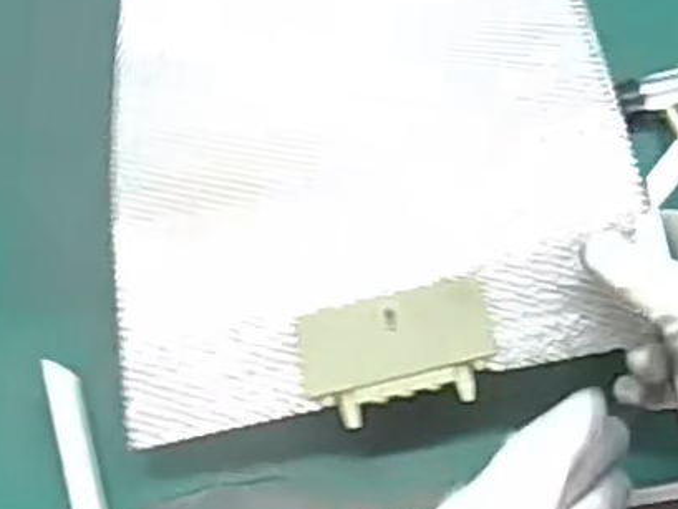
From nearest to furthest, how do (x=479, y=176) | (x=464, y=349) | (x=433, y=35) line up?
(x=464, y=349) → (x=479, y=176) → (x=433, y=35)

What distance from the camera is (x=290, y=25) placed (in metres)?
0.612

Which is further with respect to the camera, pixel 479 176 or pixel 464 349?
pixel 479 176

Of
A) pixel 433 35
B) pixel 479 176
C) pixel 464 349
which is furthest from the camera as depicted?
pixel 433 35

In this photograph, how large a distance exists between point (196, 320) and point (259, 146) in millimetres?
101

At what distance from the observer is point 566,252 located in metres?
0.497

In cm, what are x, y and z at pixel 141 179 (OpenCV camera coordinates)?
(-9.7, -3.6, 56.0)

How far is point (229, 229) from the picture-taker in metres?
0.541

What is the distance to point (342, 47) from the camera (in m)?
0.598

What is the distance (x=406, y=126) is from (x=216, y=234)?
0.110 meters

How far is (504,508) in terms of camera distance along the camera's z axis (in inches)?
14.62

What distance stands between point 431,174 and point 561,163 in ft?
0.206

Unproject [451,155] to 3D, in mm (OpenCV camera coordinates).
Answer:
(56, -48, 545)

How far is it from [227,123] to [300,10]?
87mm

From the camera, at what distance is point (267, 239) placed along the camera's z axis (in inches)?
21.15

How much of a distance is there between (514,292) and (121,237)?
0.631ft

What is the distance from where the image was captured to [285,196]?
549 mm

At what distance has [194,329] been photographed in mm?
517

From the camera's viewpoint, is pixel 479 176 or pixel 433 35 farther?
pixel 433 35

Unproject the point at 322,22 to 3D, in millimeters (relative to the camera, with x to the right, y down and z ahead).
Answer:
(-8, -125, 613)

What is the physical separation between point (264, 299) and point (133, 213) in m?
0.082

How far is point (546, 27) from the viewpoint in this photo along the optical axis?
0.573 meters
